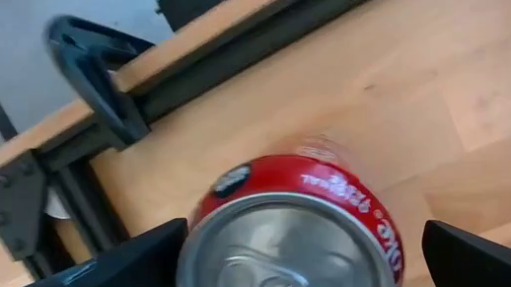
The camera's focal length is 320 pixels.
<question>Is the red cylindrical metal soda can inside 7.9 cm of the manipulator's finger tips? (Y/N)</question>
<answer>Y.</answer>
